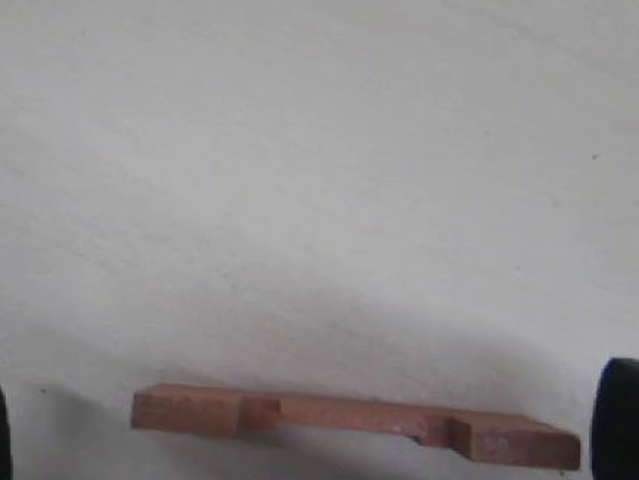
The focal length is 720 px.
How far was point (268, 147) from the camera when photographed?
0.517 feet

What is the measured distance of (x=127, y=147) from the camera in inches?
6.13

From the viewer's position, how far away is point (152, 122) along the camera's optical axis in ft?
0.516

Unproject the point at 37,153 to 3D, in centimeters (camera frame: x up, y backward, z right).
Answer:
(1.9, -15.4, -6.1)

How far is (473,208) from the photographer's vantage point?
0.158 m

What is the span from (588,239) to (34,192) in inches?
4.64

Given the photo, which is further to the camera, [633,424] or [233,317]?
[233,317]

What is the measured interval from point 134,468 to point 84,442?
11 mm

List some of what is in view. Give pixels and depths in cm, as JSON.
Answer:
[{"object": "single stick", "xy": [355, 421], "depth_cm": 13.4}]

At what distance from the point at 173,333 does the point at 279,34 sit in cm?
7.1

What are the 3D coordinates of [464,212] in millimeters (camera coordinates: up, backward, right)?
(6, -157, 31)

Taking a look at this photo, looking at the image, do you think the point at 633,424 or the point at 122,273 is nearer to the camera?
the point at 633,424

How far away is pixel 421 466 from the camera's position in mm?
147

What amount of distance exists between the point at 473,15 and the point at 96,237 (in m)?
0.097

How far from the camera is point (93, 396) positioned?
145 millimetres

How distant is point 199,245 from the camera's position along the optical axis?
0.152m

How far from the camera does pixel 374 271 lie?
6.05 inches

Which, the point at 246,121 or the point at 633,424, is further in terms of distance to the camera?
the point at 246,121
